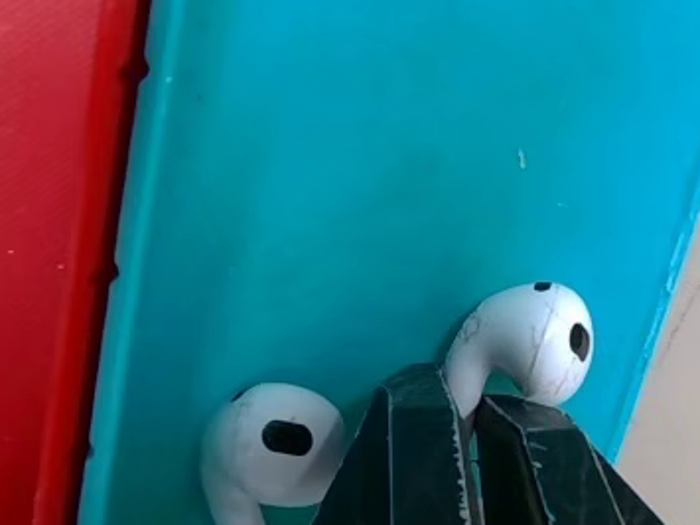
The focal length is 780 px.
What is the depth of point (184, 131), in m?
0.09
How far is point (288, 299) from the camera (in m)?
0.10
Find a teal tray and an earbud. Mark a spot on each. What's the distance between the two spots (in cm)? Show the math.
Teal tray: pixel (424, 99), depth ≈ 9.9 cm
Earbud: pixel (275, 441), depth ≈ 9.3 cm
Gap across the image ≈ 4.6 cm
Depth gap = 9.9 - 9.3 = 0.6 cm
Distance = √(gap across the image² + depth gap²) = √(4.6² + 0.6²) = 4.6 cm
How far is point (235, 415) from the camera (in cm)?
9.2
